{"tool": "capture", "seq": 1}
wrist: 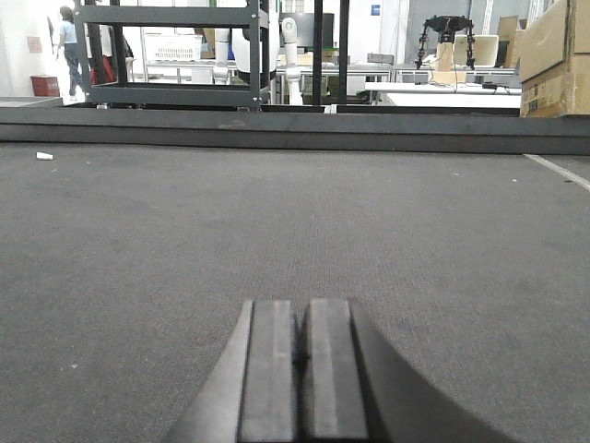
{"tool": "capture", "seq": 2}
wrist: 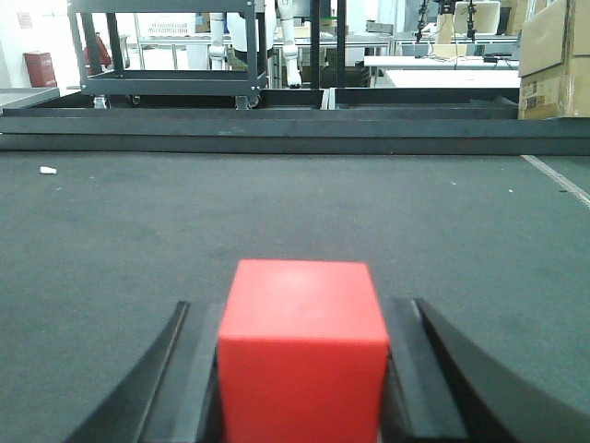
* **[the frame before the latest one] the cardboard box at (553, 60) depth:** 94.4 cm.
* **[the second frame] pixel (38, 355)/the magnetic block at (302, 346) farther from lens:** Pixel (38, 355).
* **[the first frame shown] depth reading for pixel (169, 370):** 33.0 cm.
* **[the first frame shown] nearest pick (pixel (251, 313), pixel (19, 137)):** Pixel (251, 313).
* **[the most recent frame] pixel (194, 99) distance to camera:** 178.3 cm.
